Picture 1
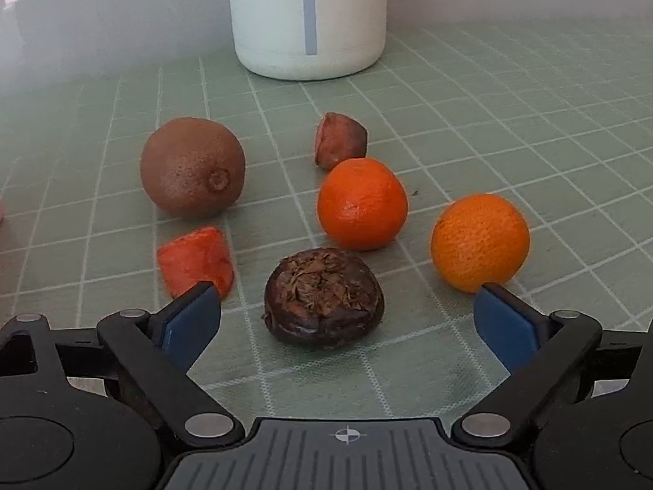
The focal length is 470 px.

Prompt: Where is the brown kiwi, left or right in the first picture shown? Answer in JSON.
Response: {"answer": "left"}

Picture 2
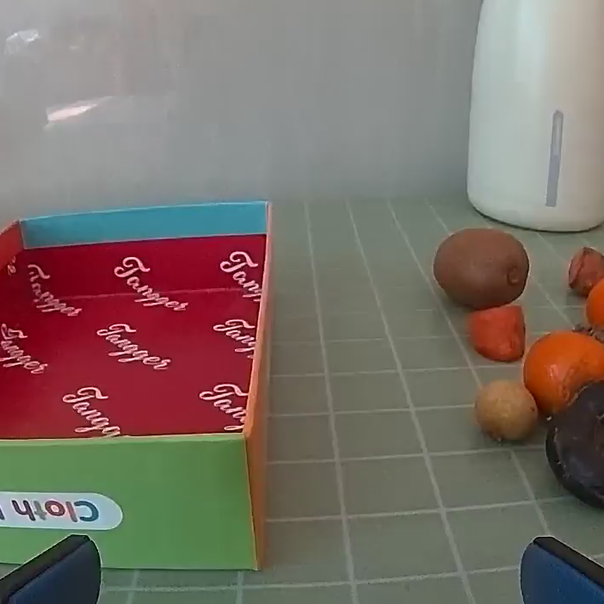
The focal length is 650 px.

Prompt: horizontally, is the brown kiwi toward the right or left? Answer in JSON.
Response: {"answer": "right"}

